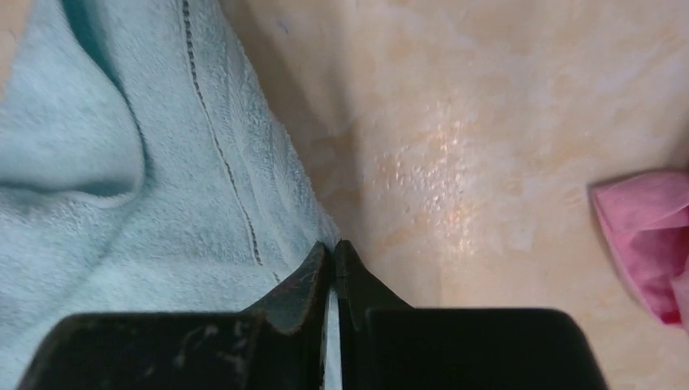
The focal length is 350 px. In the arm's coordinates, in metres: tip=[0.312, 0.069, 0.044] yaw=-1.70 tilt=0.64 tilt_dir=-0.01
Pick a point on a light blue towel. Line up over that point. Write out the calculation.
Light blue towel: pixel (163, 217)
Where the gripper would land: (342, 222)
Gap right in the picture ≈ -0.091 m
Gap up in the picture ≈ 0.002 m
Picture right, in the arm's axes = (cos(yaw), sin(yaw)) = (cos(-1.70), sin(-1.70)) = (-0.129, -0.992)
Picture up, in the arm's axes = (-sin(yaw), cos(yaw)) = (0.992, -0.129)
Move = gap right × picture right + gap up × picture up = -0.091 × (-0.129, -0.992) + 0.002 × (0.992, -0.129) = (0.014, 0.090) m
Target = tip + move = (0.312, 0.069) + (0.014, 0.090) = (0.326, 0.159) m
Length of the move = √(0.014² + 0.090²) = 0.091 m
Lined up before moving (within 0.02 m)? 0.091 ≥ 0.02, so no
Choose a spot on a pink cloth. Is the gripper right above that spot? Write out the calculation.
Pink cloth: pixel (642, 205)
Where the gripper would land: (342, 222)
Gap right in the picture ≈ 0.135 m
Gap up in the picture ≈ 0.017 m
Picture right, in the arm's axes = (cos(yaw), sin(yaw)) = (cos(-1.70), sin(-1.70)) = (-0.129, -0.992)
Picture up, in the arm's axes = (-sin(yaw), cos(yaw)) = (0.992, -0.129)
Move = gap right × picture right + gap up × picture up = 0.135 × (-0.129, -0.992) + 0.017 × (0.992, -0.129) = (-0.001, -0.136) m
Target = tip + move = (0.312, 0.069) + (-0.001, -0.136) = (0.311, -0.067) m
Length of the move = √((-0.001)² + (-0.136)²) = 0.136 m
Lined up (within 0.02 m)? 0.136 ≥ 0.02, so no
